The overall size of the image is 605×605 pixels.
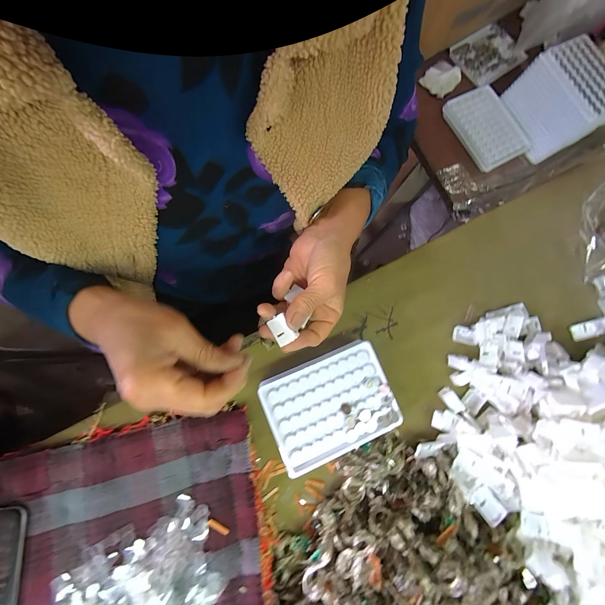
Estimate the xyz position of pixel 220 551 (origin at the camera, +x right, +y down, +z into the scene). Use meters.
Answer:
(-0.079, 0.239, 0.257)

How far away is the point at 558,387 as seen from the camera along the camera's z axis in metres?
0.288

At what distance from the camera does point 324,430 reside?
0.278 m

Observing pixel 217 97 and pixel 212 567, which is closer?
pixel 217 97

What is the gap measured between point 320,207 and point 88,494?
358 mm

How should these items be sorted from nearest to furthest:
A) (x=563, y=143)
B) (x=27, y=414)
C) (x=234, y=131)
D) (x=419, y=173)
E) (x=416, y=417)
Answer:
(x=234, y=131)
(x=416, y=417)
(x=563, y=143)
(x=419, y=173)
(x=27, y=414)

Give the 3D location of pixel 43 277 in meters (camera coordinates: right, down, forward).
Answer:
(-0.225, -0.022, 0.233)

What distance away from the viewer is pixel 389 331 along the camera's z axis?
333 millimetres

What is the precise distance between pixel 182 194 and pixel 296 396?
0.733 ft

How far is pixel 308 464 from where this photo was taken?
269mm

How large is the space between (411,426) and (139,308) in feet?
1.008

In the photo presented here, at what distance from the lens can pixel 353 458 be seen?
28.6 cm

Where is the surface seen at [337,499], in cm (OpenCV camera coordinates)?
(3.6, 20.6, 28.0)

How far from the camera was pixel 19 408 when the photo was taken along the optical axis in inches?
34.74

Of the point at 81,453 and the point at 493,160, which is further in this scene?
the point at 493,160

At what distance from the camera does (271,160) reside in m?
0.239

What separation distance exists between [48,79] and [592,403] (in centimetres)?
46.7

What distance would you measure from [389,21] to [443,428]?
0.365 meters

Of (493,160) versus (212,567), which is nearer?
(212,567)

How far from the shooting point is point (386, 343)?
1.087 feet

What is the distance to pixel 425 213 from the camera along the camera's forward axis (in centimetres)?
102.4

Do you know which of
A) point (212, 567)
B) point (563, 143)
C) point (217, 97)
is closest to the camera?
point (217, 97)

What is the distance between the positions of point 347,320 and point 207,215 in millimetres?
195
